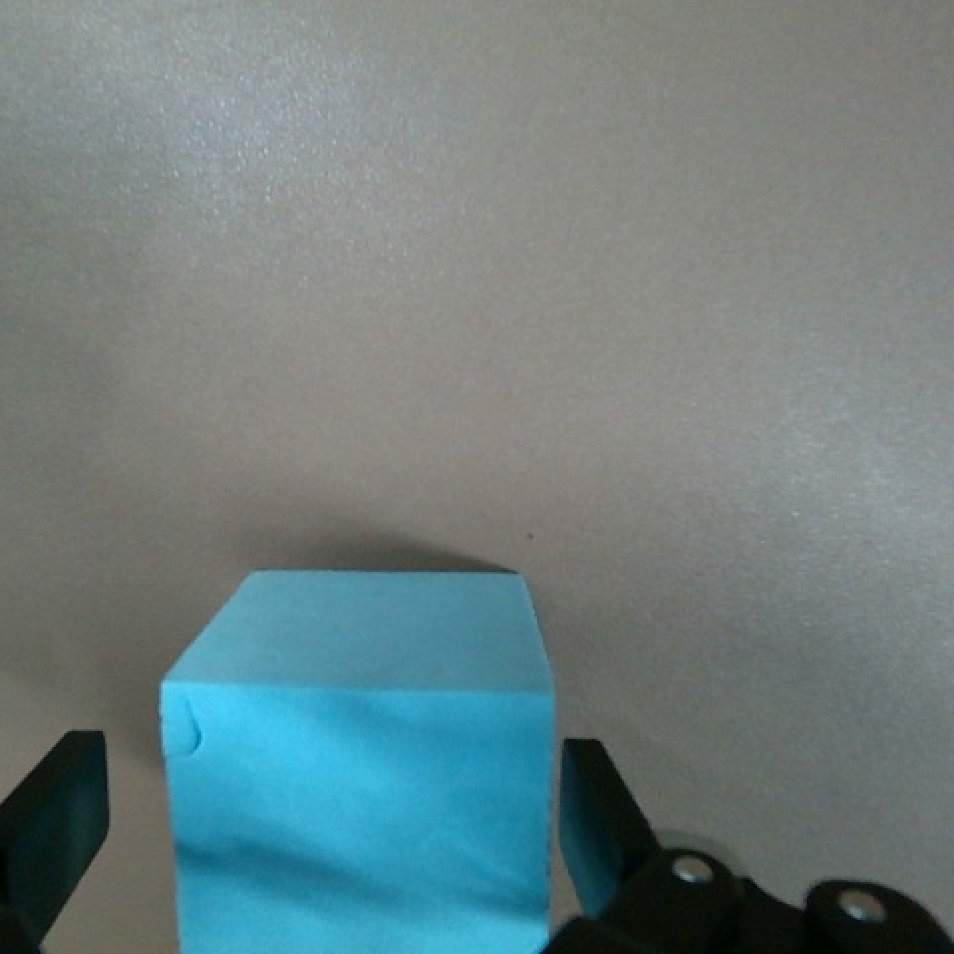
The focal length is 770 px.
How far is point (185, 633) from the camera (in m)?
0.183
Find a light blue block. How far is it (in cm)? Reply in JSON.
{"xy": [358, 720], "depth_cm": 11.8}
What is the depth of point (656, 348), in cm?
16.2
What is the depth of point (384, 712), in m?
0.118
